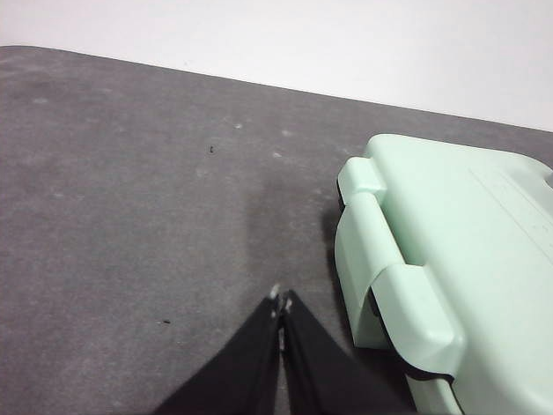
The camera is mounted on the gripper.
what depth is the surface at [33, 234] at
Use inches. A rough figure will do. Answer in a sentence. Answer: The distance from the camera to the surface at [33, 234] is 11 in.
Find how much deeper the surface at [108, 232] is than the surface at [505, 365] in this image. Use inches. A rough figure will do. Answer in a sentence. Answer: The additional distance from the camera to the surface at [108, 232], beyond the surface at [505, 365], is 6 in.
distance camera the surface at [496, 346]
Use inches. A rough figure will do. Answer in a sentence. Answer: The camera is separated from the surface at [496, 346] by 6 in.
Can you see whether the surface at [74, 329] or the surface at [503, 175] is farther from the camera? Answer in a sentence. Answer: Between the surface at [74, 329] and the surface at [503, 175], the one lying at greater depth is the surface at [503, 175].
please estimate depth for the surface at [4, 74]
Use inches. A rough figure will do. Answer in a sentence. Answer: The surface at [4, 74] appears at a camera distance of 21 in.
